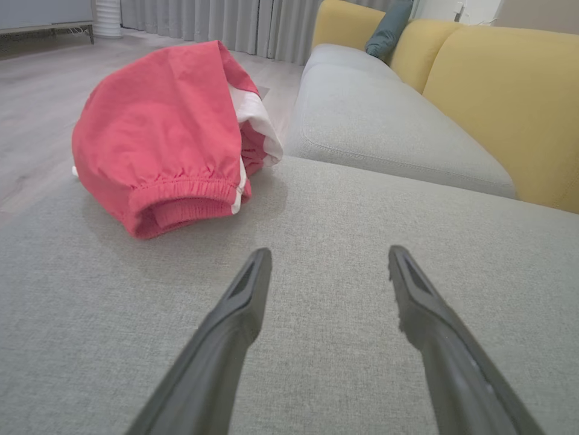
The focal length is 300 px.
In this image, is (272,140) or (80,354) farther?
(272,140)

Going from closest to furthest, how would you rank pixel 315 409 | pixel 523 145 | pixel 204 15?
pixel 315 409 < pixel 523 145 < pixel 204 15

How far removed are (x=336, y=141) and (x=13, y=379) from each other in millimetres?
593

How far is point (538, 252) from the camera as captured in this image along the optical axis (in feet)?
1.021

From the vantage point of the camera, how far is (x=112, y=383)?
0.176 meters

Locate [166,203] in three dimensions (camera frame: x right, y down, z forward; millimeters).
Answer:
(-97, -11, 250)

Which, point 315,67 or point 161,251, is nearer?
point 161,251

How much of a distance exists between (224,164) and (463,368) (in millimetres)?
214

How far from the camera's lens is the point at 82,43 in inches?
99.71

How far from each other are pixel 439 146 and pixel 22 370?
2.511ft

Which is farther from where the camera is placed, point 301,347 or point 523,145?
point 523,145

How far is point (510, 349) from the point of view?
207 millimetres

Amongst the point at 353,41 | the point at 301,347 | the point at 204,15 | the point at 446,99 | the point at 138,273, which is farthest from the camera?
the point at 204,15

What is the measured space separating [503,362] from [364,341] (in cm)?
11.0

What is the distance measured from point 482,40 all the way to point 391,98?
44.7 cm

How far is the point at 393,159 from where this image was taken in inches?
24.63

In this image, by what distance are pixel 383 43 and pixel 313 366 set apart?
8.152 ft

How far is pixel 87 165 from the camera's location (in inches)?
10.15

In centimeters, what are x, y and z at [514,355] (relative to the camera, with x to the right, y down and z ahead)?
(17.7, 10.9, 20.3)

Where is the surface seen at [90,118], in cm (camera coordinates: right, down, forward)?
(-17.0, -8.5, 27.4)

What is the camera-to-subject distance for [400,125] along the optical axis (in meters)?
0.727

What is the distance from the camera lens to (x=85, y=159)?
260 mm

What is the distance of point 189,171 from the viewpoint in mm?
238
